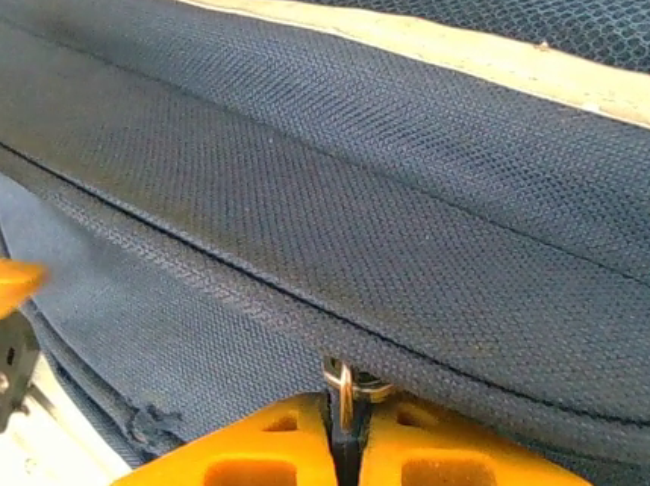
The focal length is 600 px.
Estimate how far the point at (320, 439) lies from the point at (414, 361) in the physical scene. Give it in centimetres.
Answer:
approx. 1.5 cm
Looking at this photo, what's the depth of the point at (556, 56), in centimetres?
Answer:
approx. 8.9 cm
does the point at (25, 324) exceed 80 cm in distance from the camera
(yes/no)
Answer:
no
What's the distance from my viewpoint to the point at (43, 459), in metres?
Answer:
approx. 0.346 m
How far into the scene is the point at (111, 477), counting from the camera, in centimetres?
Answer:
approx. 31.7 cm
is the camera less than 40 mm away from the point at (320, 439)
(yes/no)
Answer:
no
